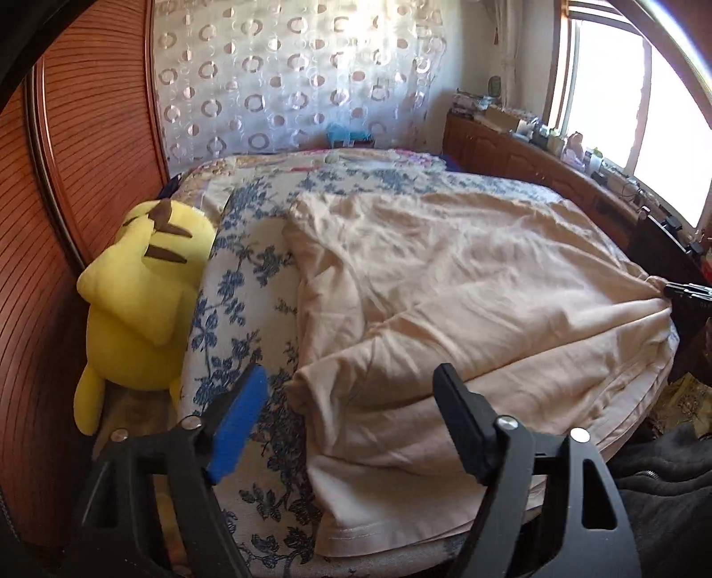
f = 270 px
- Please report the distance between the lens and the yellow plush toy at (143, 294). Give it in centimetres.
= 29.2
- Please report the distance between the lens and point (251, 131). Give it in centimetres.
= 164.5
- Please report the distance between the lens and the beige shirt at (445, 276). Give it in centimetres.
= 21.7
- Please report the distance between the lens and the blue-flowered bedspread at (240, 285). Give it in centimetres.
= 21.9
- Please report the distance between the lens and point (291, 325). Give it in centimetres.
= 19.3
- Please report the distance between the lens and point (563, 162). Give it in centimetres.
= 107.7
